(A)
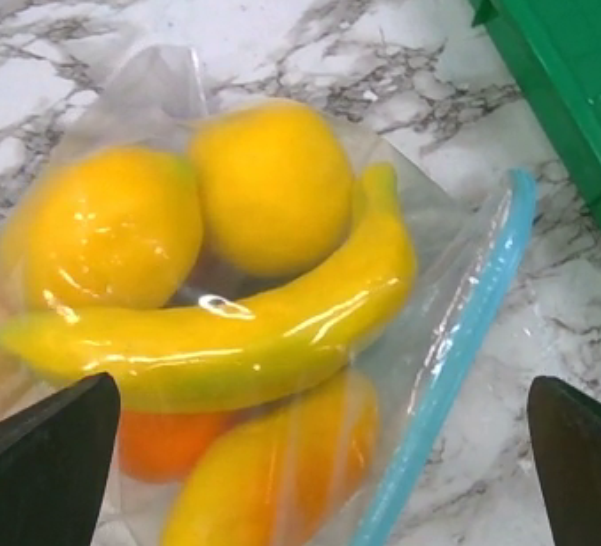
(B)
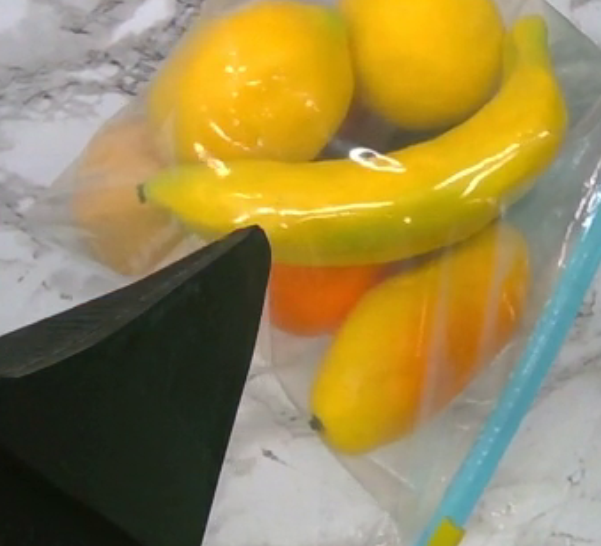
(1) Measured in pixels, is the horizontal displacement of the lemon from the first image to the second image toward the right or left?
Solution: Right.
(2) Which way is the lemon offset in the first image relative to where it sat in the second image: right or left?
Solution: Left.
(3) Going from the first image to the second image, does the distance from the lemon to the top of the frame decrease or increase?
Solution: Decrease.
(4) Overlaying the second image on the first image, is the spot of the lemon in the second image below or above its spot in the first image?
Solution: Above.
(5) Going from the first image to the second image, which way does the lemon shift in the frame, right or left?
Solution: Right.
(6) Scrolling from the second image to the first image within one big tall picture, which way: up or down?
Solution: Up.
